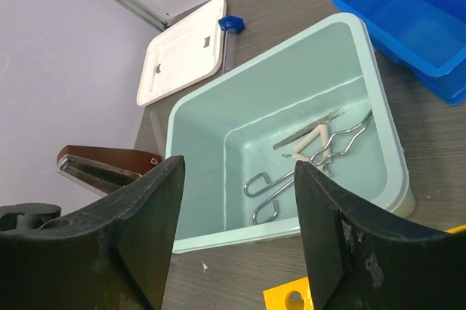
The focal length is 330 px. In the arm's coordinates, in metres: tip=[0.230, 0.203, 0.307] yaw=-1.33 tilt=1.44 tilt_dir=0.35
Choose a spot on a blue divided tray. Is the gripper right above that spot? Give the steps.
Blue divided tray: at (458, 6)
Going straight down, the gripper lands at: (423, 250)
Offset right in the image ≈ 0.115 m
Offset up in the image ≈ 0.255 m
Image right, in the arm's axes = (cos(yaw), sin(yaw)) = (cos(-1.33), sin(-1.33)) = (0.238, -0.971)
Image up, in the arm's axes = (-sin(yaw), cos(yaw)) = (0.971, 0.238)
Move = offset right · image right + offset up · image up = 0.115 · (0.238, -0.971) + 0.255 · (0.971, 0.238) = (0.275, -0.051) m
Goal = tip + move = (0.230, 0.203) + (0.275, -0.051) = (0.505, 0.152) m
Distance to move = √(0.275² + (-0.051)²) = 0.280 m
Lined up (within 0.02 m)? 0.280 ≥ 0.02, so no
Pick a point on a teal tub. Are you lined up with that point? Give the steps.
Teal tub: at (311, 78)
Going straight down, the gripper lands at: (423, 250)
Offset right in the image ≈ -0.059 m
Offset up in the image ≈ 0.208 m
Image right, in the arm's axes = (cos(yaw), sin(yaw)) = (cos(-1.33), sin(-1.33)) = (0.238, -0.971)
Image up, in the arm's axes = (-sin(yaw), cos(yaw)) = (0.971, 0.238)
Move = offset right · image right + offset up · image up = -0.059 · (0.238, -0.971) + 0.208 · (0.971, 0.238) = (0.188, 0.107) m
Goal = tip + move = (0.230, 0.203) + (0.188, 0.107) = (0.418, 0.310) m
Distance to move = √(0.188² + 0.107²) = 0.216 m
Lined up (within 0.02 m)? 0.216 ≥ 0.02, so no
